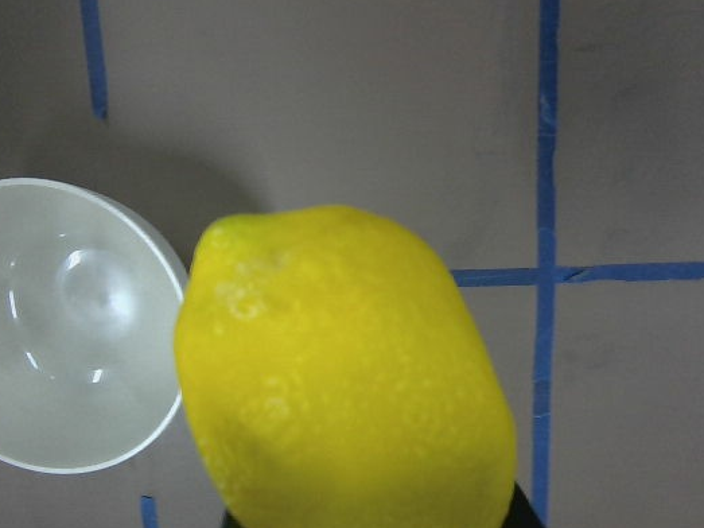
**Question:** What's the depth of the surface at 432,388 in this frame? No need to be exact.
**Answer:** 11 centimetres

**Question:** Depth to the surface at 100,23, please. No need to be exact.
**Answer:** 34 centimetres

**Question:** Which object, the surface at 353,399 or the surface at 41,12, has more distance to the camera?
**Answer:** the surface at 41,12

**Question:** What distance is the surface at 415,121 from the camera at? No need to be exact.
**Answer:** 34 centimetres

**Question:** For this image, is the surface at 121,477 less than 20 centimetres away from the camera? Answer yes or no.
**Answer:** no

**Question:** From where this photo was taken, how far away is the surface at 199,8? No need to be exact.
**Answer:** 33 centimetres

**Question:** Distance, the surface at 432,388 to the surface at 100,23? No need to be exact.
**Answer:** 31 centimetres

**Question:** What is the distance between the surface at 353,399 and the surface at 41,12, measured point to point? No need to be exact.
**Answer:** 33 centimetres

